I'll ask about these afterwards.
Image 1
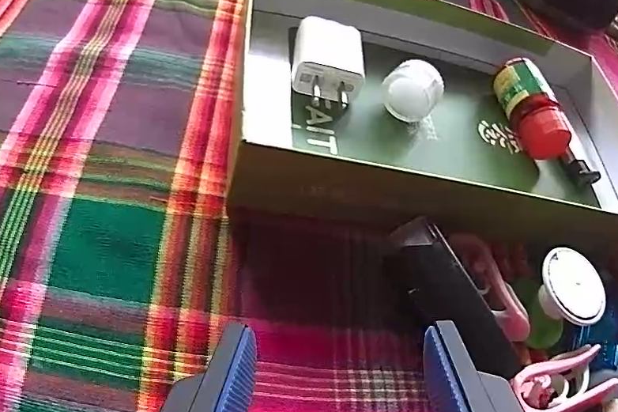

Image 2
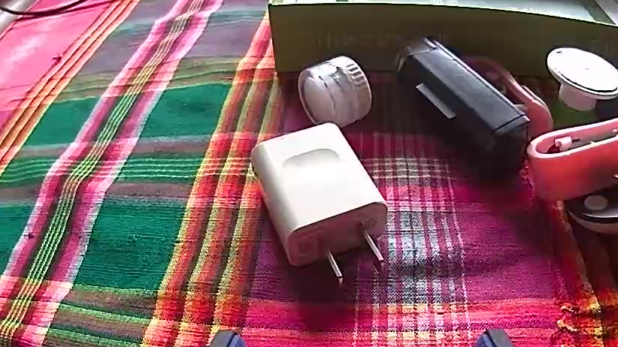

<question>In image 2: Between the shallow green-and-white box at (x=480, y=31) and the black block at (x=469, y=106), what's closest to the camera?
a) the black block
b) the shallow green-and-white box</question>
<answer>a)</answer>
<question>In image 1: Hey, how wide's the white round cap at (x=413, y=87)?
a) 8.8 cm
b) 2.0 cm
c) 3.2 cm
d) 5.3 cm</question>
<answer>c)</answer>
